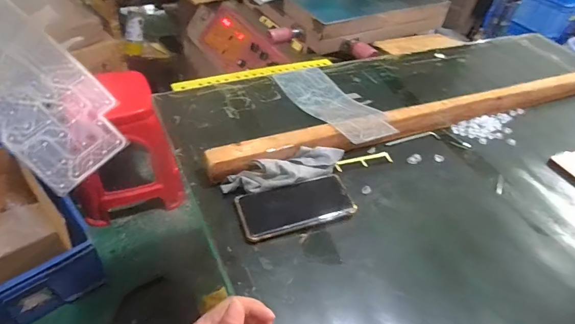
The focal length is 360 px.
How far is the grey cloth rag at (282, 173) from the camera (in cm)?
55.6
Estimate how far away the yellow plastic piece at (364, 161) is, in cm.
62.0
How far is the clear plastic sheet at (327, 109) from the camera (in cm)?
72.3
